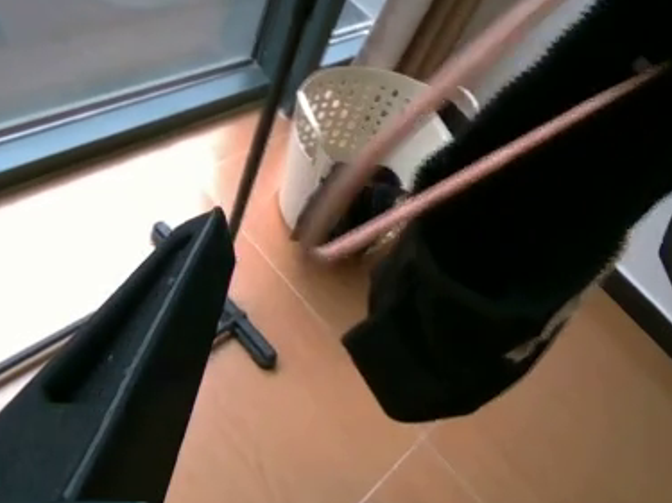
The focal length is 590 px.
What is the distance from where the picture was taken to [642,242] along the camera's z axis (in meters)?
1.587

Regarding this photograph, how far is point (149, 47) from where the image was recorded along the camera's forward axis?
142.1 cm

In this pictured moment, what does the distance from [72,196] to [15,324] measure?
314 mm

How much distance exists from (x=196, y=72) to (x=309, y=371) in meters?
0.854

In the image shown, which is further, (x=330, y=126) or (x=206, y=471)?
(x=330, y=126)

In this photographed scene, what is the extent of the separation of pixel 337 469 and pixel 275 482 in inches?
5.16

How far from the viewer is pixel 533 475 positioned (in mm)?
1326

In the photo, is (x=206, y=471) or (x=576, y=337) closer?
(x=206, y=471)

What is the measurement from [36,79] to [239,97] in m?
0.508

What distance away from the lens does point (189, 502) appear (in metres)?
1.057

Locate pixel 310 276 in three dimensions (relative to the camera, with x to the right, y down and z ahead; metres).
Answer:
(-0.052, 0.060, 1.408)

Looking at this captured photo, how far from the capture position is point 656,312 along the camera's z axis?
5.325ft

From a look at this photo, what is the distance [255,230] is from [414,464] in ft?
2.138

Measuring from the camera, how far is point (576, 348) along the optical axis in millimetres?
1575

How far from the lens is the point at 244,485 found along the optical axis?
1103mm

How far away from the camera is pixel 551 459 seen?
1.363 meters

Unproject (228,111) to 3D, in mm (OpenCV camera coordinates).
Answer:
(-279, -374, 1615)

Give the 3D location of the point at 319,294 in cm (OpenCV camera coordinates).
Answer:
(-3.1, 10.2, 138.9)

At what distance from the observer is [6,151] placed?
128.0 centimetres

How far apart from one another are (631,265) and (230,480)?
4.116 feet
